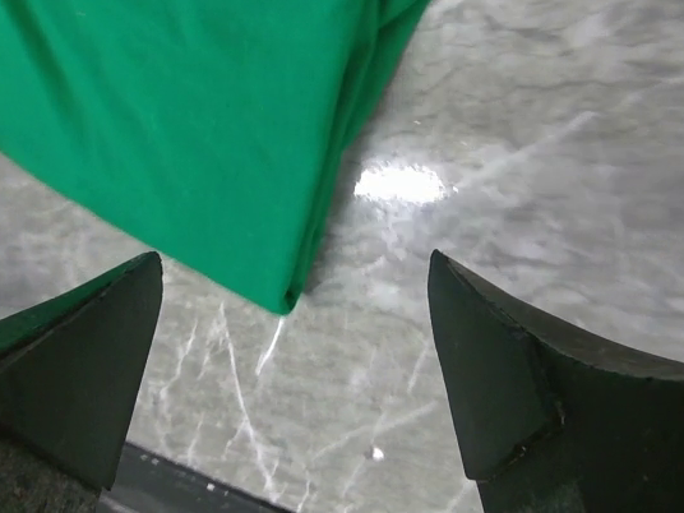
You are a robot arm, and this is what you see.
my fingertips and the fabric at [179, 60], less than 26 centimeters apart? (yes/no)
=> yes
